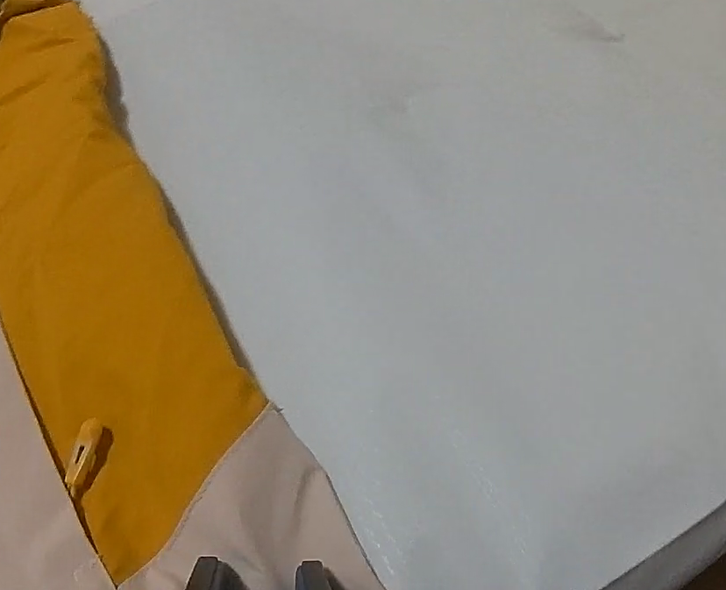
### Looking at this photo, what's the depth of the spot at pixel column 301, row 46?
It's roughly 32.3cm from the lens.

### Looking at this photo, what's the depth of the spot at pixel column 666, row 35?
It's roughly 35.7cm from the lens.

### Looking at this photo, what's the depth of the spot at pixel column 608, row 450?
It's roughly 19.9cm from the lens.

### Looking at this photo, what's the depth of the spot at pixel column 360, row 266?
It's roughly 23.7cm from the lens.

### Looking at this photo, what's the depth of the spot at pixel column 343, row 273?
It's roughly 23.6cm from the lens.

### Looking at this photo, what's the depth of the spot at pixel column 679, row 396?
It's roughly 21.2cm from the lens.

